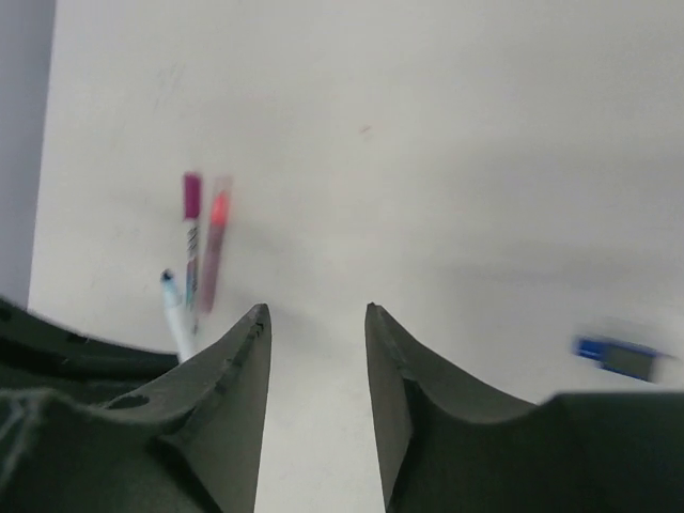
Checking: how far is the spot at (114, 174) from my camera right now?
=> Roughly 47.2 centimetres from the viewpoint.
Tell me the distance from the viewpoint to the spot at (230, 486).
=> About 8.0 centimetres.
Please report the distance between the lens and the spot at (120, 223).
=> It's roughly 46.3 centimetres from the lens.
